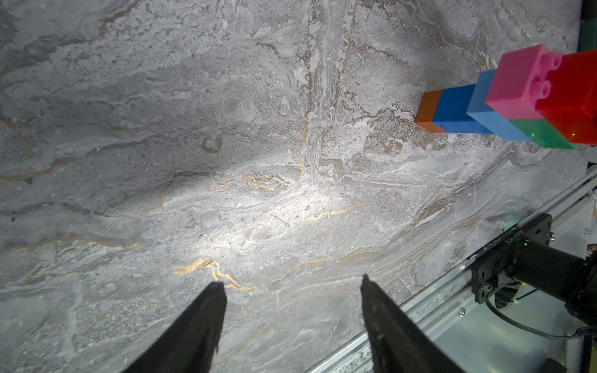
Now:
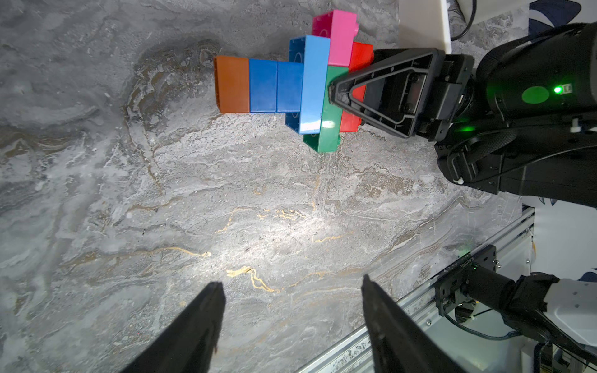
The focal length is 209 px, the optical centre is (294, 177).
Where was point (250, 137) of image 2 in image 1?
[183, 56]
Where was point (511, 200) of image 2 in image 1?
[575, 155]
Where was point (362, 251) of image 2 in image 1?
[376, 230]
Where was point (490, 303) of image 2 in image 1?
[545, 287]
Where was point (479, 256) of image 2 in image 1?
[530, 228]
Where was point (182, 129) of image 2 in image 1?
[49, 37]
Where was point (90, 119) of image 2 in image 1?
out of view
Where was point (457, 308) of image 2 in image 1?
[498, 291]
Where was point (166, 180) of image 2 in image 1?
[36, 130]
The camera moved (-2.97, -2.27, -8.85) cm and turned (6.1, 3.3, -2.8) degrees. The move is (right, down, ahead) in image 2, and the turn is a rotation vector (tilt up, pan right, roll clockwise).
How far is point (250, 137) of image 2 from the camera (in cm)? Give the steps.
Match in image 1: (183, 56)
Lens distortion: small, but non-square pixels can throw off triangulation
Depth by eye ~ 22.9 cm
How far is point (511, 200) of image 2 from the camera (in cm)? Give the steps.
Match in image 1: (575, 155)
Lens distortion: small
With the camera's turn undone = (575, 155) rotated by (-6.1, -3.3, 2.8) degrees = (543, 191)
Shift in x = 543 - 511 = 32 px
Pixels from centre = 543 - 294 = 249 px
Depth = (focal length * move right - pixels from centre * move ahead) / shift = (209 * (-2.97) - 249 * (-8.85)) / 32 = (-620.73 - (-2203.65)) / 32 = 1582.92 / 32 = 49.5 cm
